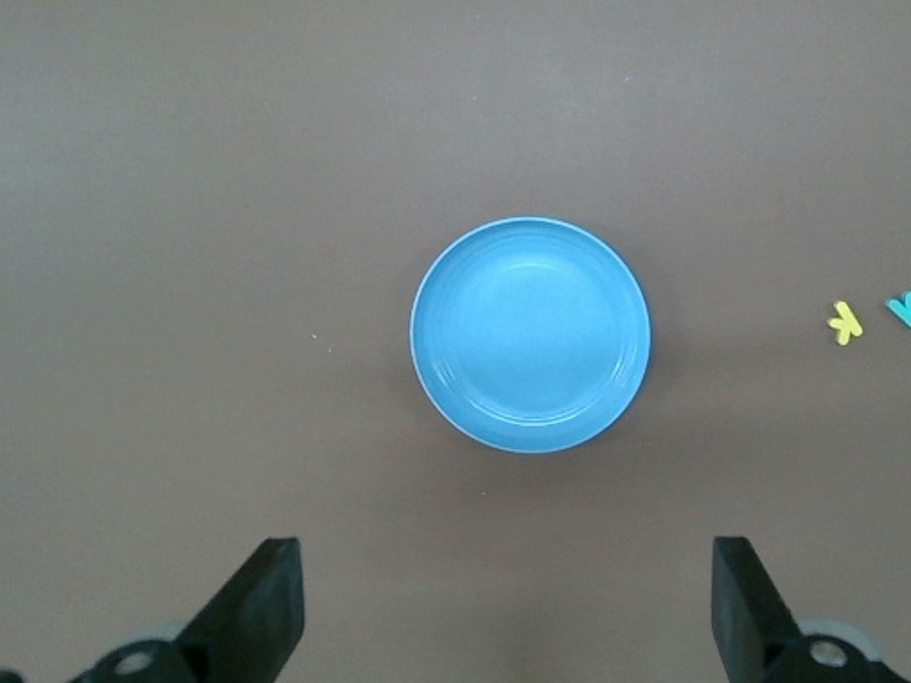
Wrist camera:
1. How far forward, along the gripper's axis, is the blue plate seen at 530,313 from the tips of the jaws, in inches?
16.8
